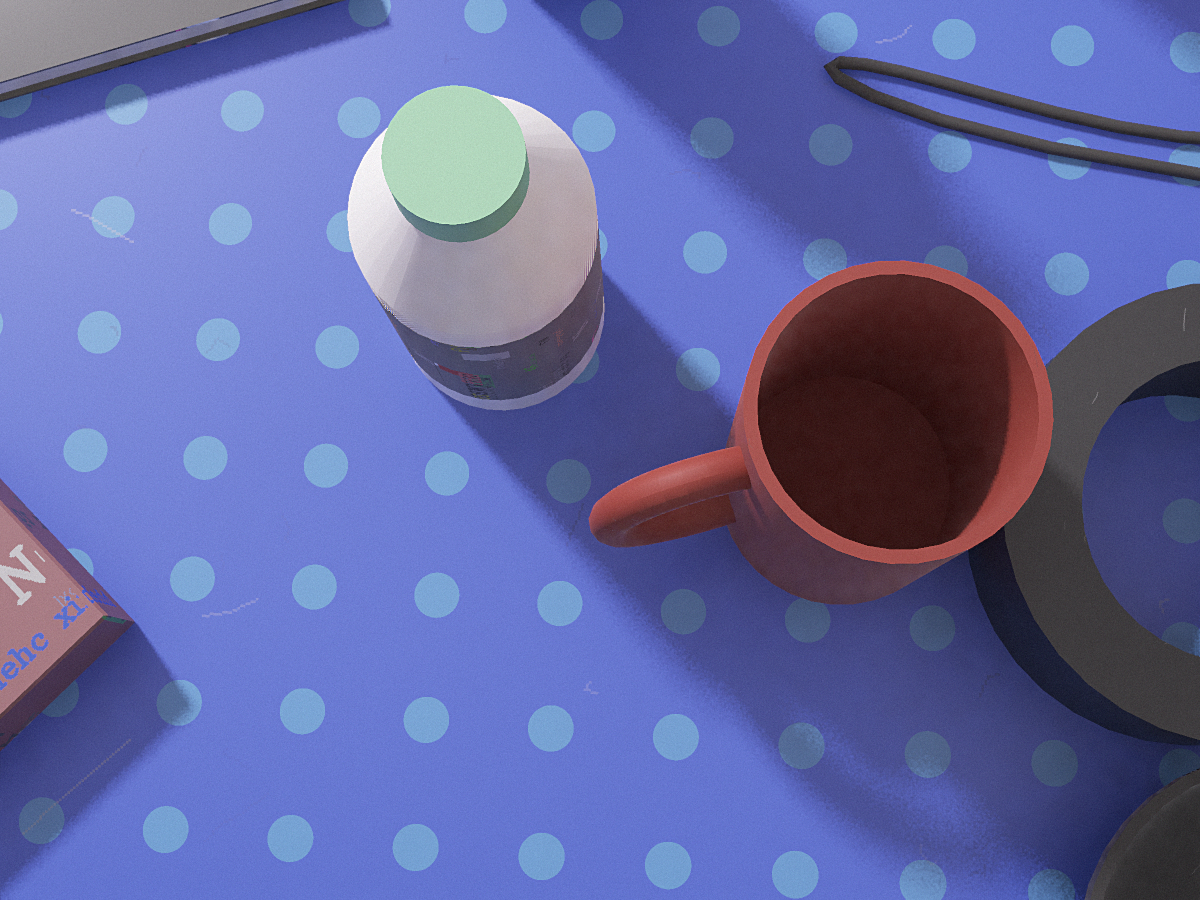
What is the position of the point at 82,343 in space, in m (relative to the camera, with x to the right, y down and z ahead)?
(-0.146, -0.030, 0.489)

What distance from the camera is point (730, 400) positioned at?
0.482m

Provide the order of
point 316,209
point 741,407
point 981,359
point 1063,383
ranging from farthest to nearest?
point 316,209, point 1063,383, point 981,359, point 741,407

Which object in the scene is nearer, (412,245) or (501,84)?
(412,245)

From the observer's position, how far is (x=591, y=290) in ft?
1.394

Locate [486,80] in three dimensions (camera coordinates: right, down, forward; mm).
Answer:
(-33, -106, 499)

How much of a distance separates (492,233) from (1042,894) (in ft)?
0.766

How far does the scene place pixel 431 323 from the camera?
39.2 cm

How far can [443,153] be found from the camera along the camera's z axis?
0.358 meters

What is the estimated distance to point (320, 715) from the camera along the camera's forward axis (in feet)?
1.543

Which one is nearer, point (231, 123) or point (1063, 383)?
point (1063, 383)

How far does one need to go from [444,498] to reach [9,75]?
0.565ft

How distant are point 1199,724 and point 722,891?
0.130 metres

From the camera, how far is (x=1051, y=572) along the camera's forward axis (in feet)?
1.392

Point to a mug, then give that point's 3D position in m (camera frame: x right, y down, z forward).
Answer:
[862, 438], at (0.072, -0.003, 0.475)

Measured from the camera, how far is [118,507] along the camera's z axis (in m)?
0.481

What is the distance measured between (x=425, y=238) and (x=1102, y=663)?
7.59 inches

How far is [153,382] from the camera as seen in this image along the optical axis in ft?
1.597
